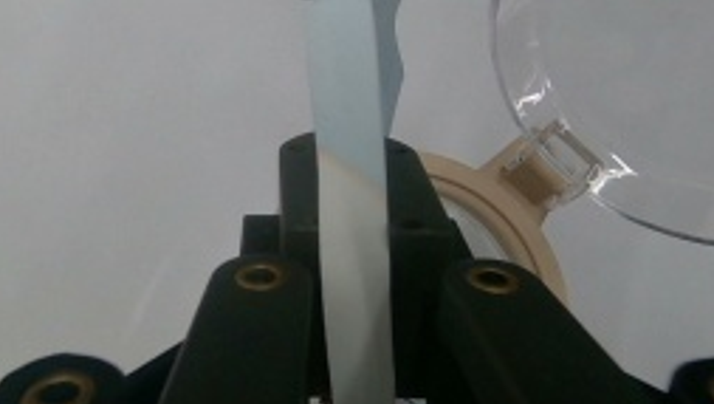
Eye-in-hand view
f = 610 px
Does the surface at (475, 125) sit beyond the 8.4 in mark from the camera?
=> Yep
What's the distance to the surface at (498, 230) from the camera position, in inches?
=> 6.3 in
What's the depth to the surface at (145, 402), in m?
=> 0.065 m
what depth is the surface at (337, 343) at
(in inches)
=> 3.3 in
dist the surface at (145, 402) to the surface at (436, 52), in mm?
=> 236 mm
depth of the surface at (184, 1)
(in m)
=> 0.259 m
